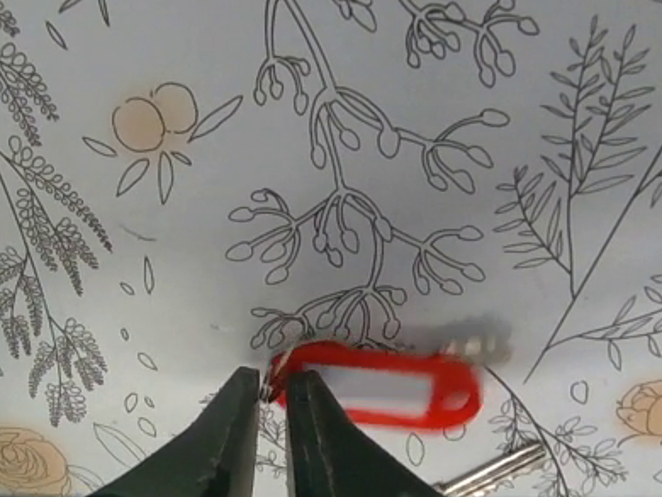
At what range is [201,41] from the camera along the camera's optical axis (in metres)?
0.12

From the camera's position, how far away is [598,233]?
136 millimetres

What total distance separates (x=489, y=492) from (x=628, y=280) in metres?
0.07

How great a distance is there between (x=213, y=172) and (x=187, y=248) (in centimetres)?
1.8

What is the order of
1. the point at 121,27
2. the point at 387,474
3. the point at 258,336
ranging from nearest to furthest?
the point at 387,474
the point at 121,27
the point at 258,336

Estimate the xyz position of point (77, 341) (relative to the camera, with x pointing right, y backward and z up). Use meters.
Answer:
(-0.059, -0.149, -0.022)

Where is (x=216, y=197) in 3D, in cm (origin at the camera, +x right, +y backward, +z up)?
(-2.3, -13.2, 1.0)

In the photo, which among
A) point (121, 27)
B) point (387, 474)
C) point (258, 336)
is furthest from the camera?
point (258, 336)

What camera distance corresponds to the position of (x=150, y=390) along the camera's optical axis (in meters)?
0.16

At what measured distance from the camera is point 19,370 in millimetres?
153

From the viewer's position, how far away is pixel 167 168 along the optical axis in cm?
13.0

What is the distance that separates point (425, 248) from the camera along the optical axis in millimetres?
138

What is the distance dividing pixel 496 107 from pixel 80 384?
0.11m

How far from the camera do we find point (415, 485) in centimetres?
8.2

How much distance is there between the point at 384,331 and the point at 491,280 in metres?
0.03

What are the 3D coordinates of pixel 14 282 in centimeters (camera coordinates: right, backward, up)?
(-7.0, -14.2, -0.7)

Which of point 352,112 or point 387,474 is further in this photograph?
point 352,112

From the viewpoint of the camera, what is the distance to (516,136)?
0.13m

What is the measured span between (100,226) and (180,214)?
0.057 ft

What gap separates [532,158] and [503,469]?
82 millimetres

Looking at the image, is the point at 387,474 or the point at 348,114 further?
the point at 348,114

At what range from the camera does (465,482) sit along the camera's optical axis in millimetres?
169
